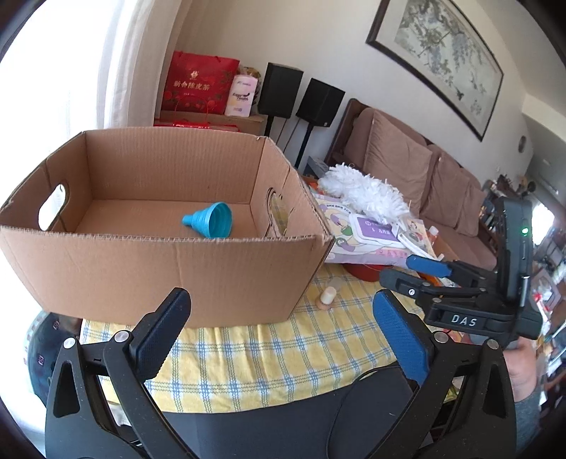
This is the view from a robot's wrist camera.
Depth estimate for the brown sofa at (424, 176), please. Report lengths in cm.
~115.1 cm
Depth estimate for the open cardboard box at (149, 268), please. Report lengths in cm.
~13.5 cm
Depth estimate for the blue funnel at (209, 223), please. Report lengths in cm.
~28.7 cm
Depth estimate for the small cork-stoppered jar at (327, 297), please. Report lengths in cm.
~27.5 cm
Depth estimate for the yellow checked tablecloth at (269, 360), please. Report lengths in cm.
~21.0 cm
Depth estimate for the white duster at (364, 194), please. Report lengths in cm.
~36.0 cm
